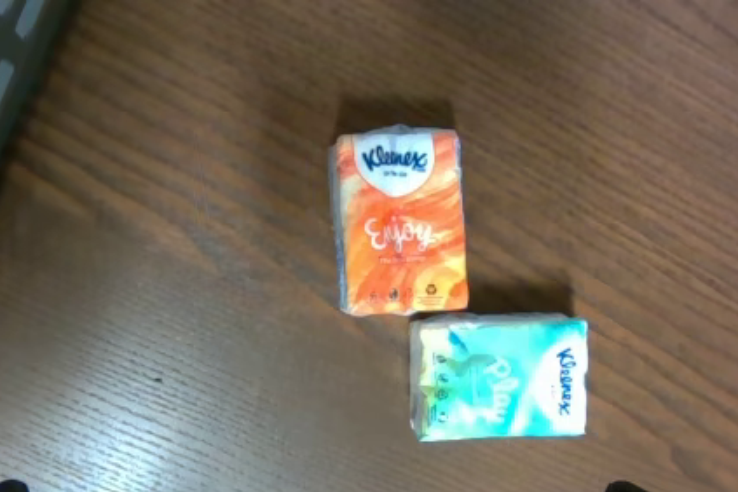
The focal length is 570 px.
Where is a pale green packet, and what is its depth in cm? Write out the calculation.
Pixel: (498, 365)
Endpoints: (412, 377), (583, 377)
Size in the image = 583 - 412 = 171 px
Actual size ≈ 7.3 cm
Depth = focal length * actual size / size in the image = 570 * 7.3 / 171 = 24.3 cm
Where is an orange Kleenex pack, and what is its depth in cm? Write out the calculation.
Pixel: (396, 163)
Endpoints: (392, 128), (403, 312)
Size in the image = sqrt((403 - 392)^2 + (312 - 128)^2) = 184 px
Actual size ≈ 7.5 cm
Depth = focal length * actual size / size in the image = 570 * 7.5 / 184 = 23.2 cm
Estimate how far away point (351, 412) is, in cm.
26.7
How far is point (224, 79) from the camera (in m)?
0.247
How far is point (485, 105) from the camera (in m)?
0.258
